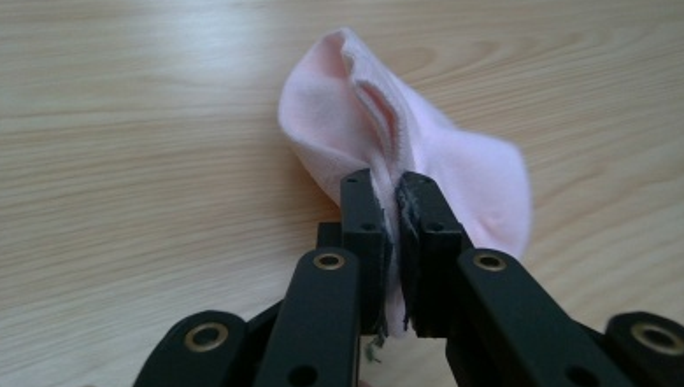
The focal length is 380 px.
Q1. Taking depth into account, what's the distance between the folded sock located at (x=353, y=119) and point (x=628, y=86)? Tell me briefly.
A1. Somewhere around 226 millimetres.

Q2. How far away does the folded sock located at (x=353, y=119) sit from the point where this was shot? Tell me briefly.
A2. Somewhere near 119 millimetres.

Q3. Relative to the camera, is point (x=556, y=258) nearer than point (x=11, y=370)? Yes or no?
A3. No

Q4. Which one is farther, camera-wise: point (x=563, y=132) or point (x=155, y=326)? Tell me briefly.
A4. Looks like point (x=563, y=132).

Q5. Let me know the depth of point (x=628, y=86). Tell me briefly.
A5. About 243 millimetres.

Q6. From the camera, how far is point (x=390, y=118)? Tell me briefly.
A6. 114 millimetres.

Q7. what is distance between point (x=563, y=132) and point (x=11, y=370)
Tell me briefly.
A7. Looks like 233 millimetres.

